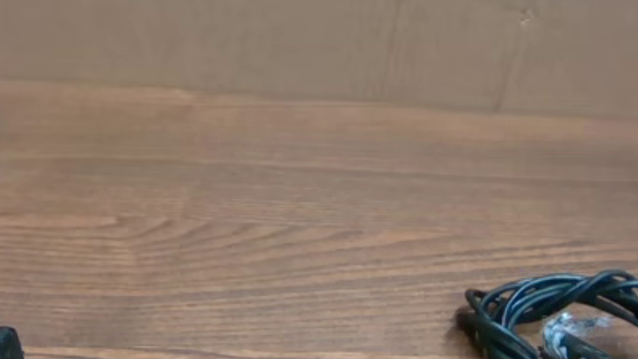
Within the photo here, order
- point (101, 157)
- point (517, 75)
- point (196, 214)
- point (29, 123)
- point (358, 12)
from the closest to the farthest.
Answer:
1. point (196, 214)
2. point (101, 157)
3. point (29, 123)
4. point (358, 12)
5. point (517, 75)

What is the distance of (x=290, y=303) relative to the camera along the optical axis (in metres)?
0.335

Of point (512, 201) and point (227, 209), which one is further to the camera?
point (512, 201)

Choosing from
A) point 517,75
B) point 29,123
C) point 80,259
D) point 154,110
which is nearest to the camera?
point 80,259

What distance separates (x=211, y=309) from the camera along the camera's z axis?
12.63 inches

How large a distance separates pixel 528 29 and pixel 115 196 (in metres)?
0.483

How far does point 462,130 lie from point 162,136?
32.4cm

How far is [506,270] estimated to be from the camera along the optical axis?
39.2 centimetres

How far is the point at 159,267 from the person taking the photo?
1.131 ft

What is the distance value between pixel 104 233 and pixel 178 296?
8.4 centimetres

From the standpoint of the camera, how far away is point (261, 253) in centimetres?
37.2

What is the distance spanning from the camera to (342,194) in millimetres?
450

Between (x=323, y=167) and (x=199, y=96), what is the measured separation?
191 millimetres

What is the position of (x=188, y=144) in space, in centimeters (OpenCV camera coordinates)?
(-12.4, -3.3, 49.0)

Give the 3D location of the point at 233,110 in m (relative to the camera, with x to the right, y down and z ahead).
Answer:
(-0.093, -0.075, 0.566)

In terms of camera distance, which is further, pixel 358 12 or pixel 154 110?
pixel 358 12

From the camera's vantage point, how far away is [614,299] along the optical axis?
0.318m

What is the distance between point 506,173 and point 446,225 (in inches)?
4.86

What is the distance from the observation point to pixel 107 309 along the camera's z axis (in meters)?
0.309

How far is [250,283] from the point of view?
1.132 feet

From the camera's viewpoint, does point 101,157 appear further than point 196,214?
Yes

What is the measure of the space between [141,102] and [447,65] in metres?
0.350

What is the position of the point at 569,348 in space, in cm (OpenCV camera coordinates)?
(4.0, 2.7, 8.8)
